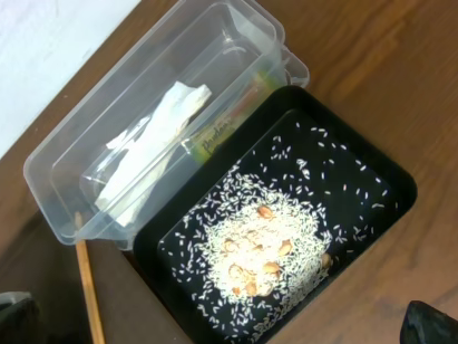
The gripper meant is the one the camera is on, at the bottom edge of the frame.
How far back from the lens is the black tray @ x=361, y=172? Tell me briefly.
=> 387 millimeters from the camera.
From the jaws, how far left or right is the black tray? Tell me briefly.
=> About 151 millimeters right, I think.
